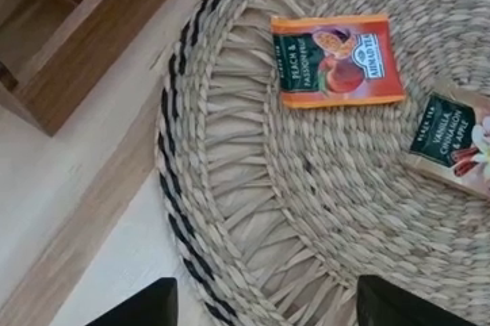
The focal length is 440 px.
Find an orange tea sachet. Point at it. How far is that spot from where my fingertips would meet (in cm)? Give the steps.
Where the fingertips would meet: pixel (270, 298), depth ≈ 11.0 cm
Orange tea sachet: pixel (333, 54), depth ≈ 26.9 cm
Ahead = object depth − fingertip depth = 26.9 − 11.0 = 15.9 cm
Right of the fingertips ≈ 5.4 cm
Down from the fingertips ≈ -12.2 cm
Straight-line distance = √(ahead² + right² + down²) = √(15.9² + 5.4² + (-12.2)²) = 20.8 cm
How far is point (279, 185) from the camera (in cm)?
25.5
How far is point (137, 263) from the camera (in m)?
0.246
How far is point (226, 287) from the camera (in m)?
0.240
